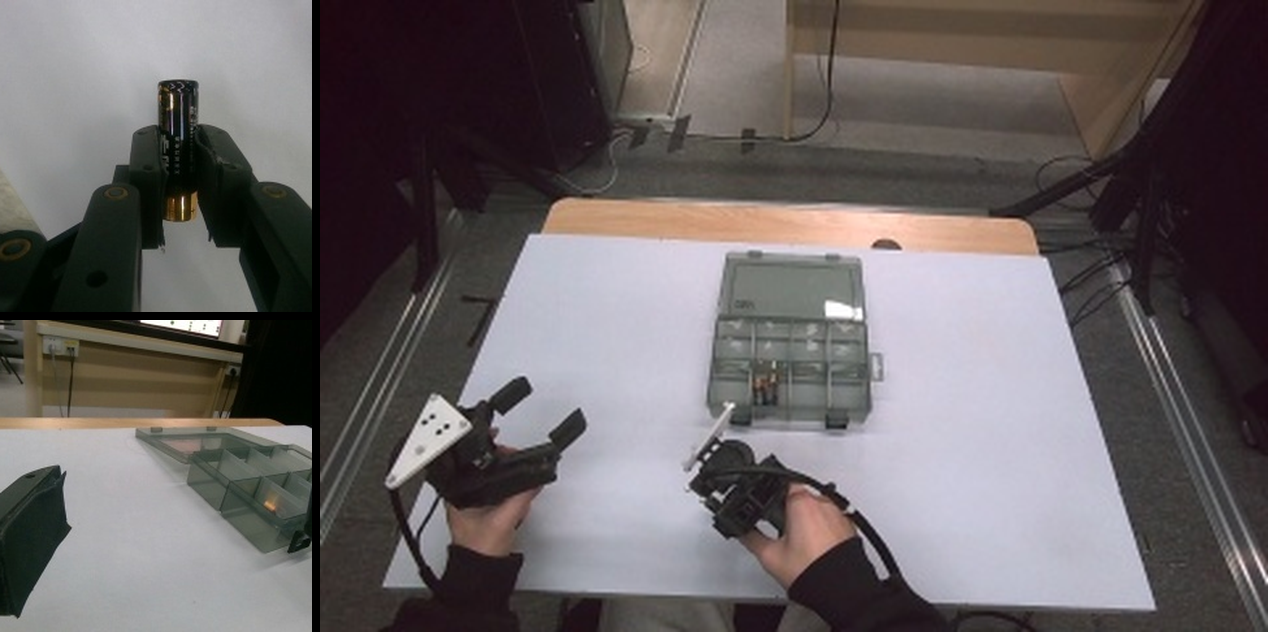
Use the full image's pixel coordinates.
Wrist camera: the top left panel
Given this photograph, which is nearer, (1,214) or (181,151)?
(181,151)

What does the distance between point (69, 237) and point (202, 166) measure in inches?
1.81

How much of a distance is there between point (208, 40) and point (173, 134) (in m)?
0.052

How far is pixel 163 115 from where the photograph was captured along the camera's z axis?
97 millimetres

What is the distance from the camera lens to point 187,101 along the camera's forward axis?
0.093 metres

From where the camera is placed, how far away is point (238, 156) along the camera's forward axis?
83 millimetres

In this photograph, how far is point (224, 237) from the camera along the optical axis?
0.082m

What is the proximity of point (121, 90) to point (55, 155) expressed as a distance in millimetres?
44

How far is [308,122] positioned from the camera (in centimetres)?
12.0

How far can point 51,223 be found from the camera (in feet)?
0.450

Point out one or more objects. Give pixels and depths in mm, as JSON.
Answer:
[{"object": "battery", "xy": [178, 138], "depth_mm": 96}]

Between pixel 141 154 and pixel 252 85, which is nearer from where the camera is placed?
pixel 141 154

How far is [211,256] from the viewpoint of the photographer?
0.131 meters

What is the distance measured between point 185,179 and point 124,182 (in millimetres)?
28

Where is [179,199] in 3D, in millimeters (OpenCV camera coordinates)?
(8, 15, 98)

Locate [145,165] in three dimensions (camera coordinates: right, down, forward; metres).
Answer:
(-0.003, 0.003, 0.080)

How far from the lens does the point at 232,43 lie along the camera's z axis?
120mm

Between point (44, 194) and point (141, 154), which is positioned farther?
point (44, 194)
